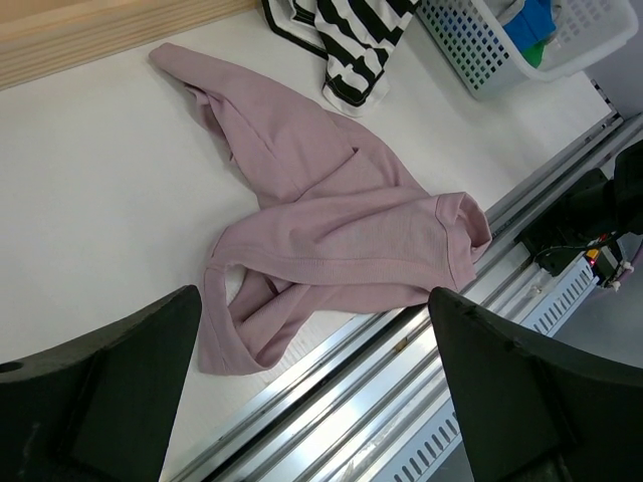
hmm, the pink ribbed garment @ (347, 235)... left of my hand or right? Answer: right
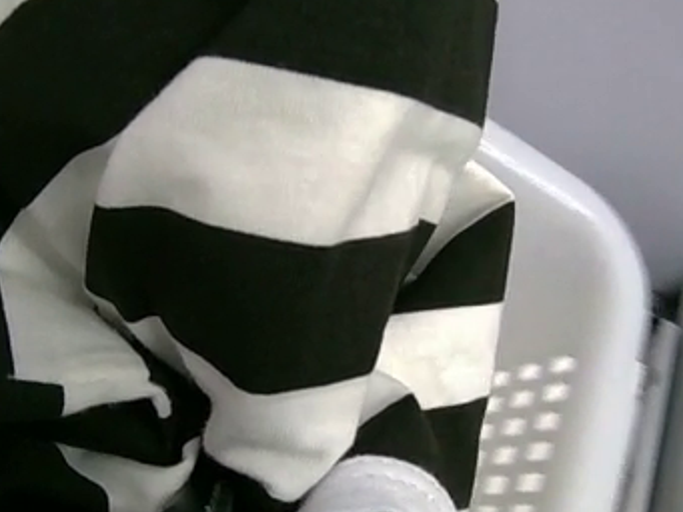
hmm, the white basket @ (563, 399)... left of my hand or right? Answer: right
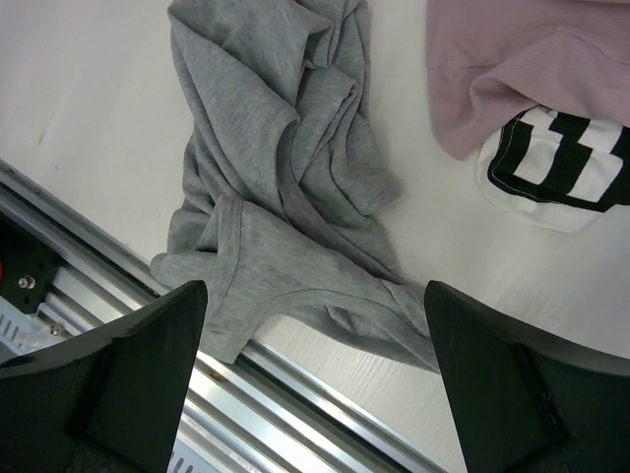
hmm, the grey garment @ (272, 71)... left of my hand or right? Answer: left
